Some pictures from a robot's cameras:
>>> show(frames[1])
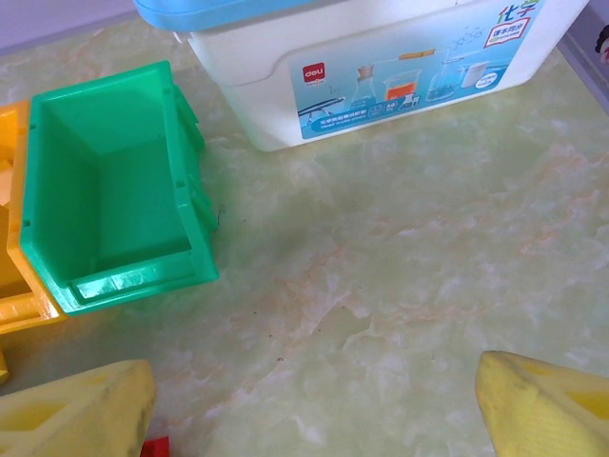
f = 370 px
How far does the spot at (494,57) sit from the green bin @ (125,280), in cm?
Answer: 33.6
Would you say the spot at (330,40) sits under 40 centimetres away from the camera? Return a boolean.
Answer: true
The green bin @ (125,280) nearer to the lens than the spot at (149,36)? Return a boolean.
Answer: true
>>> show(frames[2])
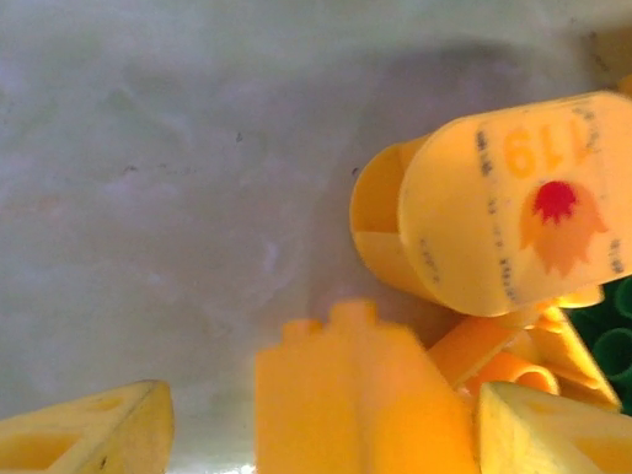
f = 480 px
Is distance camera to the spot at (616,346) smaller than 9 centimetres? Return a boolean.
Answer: false
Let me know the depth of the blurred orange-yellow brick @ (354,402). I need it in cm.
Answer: 8.7
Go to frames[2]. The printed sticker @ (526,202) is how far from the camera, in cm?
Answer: 9.2
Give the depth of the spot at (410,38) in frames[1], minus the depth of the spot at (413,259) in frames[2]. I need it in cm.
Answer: 16.3
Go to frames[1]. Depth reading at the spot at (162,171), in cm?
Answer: 35.7
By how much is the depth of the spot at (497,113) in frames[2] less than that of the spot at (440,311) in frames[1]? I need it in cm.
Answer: 19.2
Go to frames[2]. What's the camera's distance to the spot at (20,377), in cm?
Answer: 10.1
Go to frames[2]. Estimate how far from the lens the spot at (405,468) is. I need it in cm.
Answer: 8.5
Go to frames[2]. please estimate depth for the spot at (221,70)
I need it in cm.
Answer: 10.9
